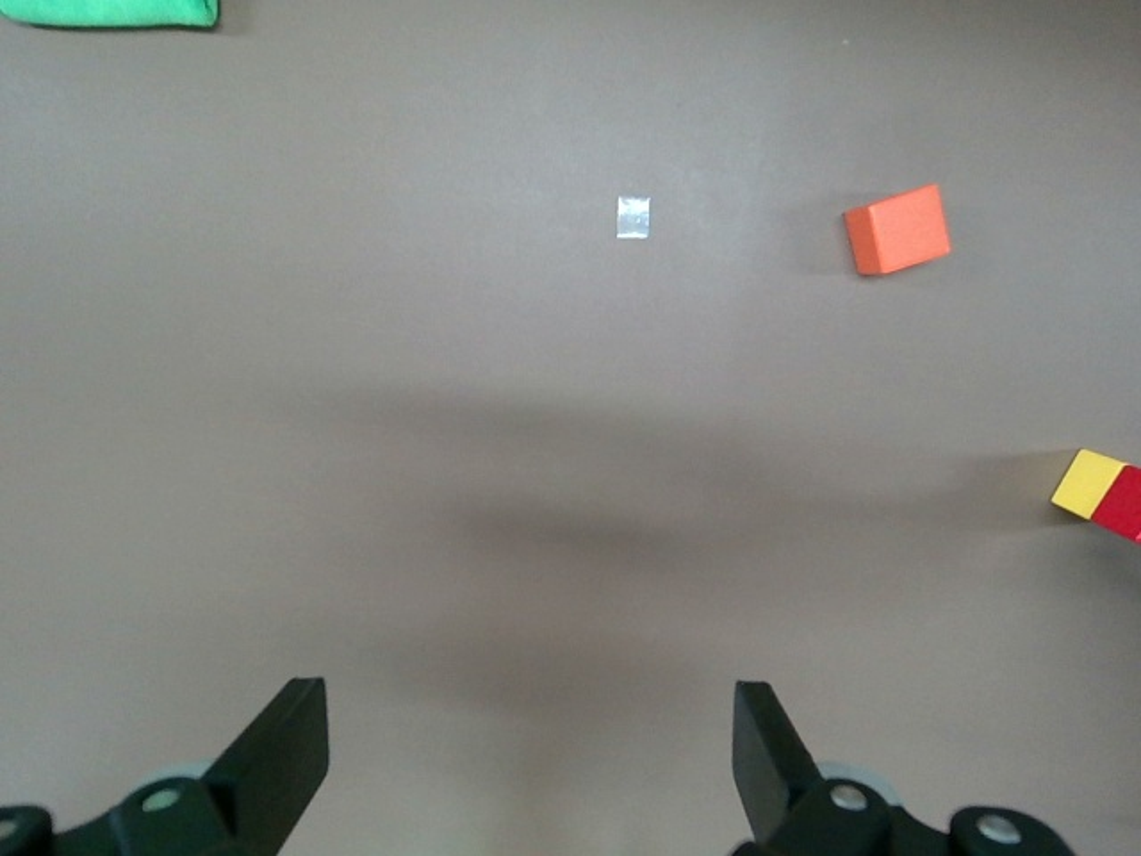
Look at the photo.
Two claims: the orange cube at (x=897, y=232) is to the left of the yellow block at (x=1091, y=473), or the orange cube at (x=897, y=232) is to the right of the yellow block at (x=1091, y=473), from the camera's view. Which direction appears in the false claim: right or left?
=> Right
Between the claim that the orange cube at (x=897, y=232) is further left than the yellow block at (x=1091, y=473) and the claim that the yellow block at (x=1091, y=473) is further left than the orange cube at (x=897, y=232), which is mistaken, the first claim or the second claim?
=> The second claim
